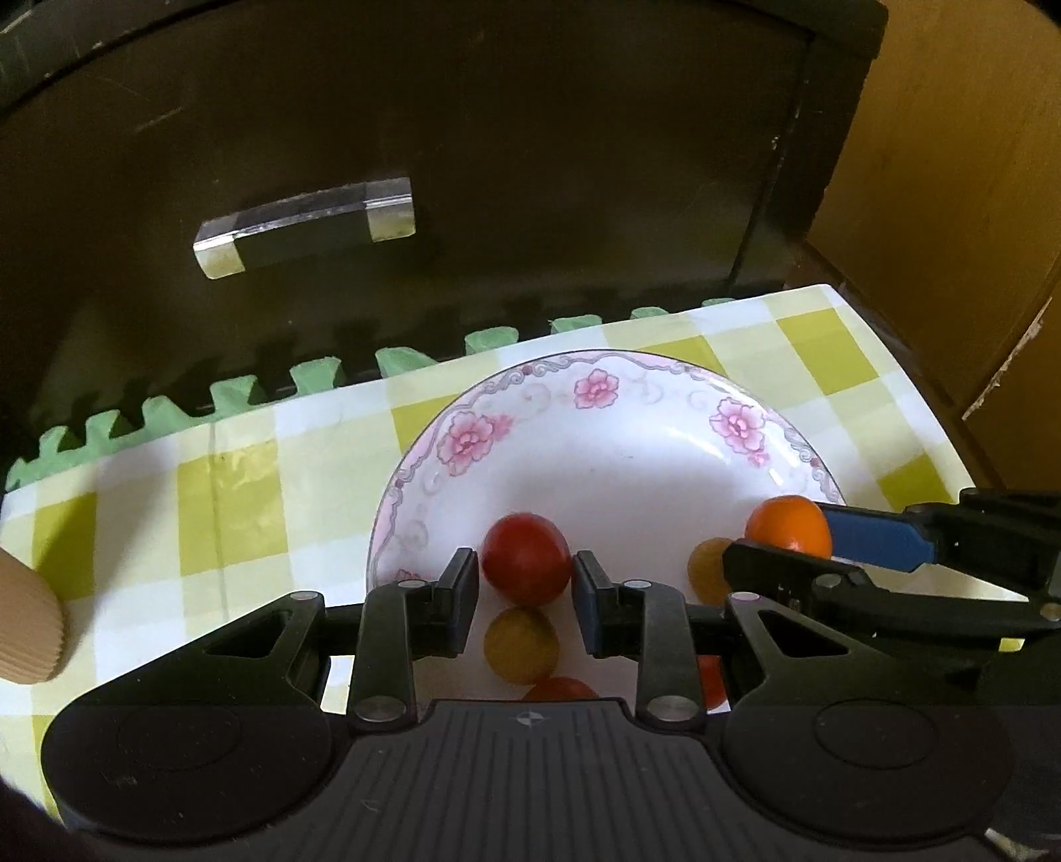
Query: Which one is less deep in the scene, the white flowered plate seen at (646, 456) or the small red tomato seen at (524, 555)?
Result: The small red tomato
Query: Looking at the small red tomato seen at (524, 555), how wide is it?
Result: 0.030m
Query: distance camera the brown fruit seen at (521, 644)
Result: 0.148m
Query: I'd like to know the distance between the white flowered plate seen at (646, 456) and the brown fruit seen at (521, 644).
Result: 0.099m
